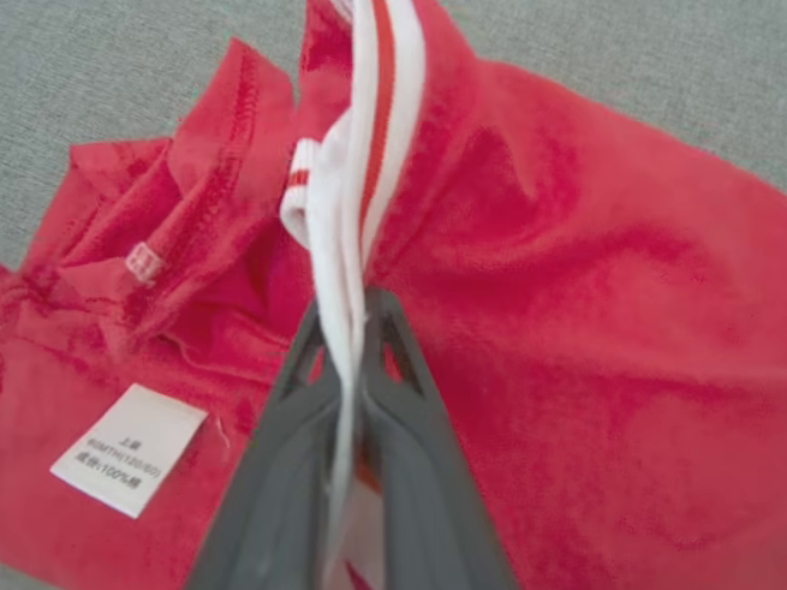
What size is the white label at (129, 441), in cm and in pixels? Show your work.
Real span ≈ 3.1 cm
Endpoints: (92, 496), (161, 396)
Apparent span = √((161 − 92)² + (496 − 396)²) = 121 px
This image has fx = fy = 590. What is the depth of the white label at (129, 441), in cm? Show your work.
Depth = focal length × real span / apparent span = 590 × 3.1 / 121 = 15.1 cm
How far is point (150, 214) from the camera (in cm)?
16.7
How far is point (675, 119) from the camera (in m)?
0.20
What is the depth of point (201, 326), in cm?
16.5
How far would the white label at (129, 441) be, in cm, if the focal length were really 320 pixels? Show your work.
Depth = focal length × real span / apparent span = 320 × 3.1 / 121 = 8.2 cm
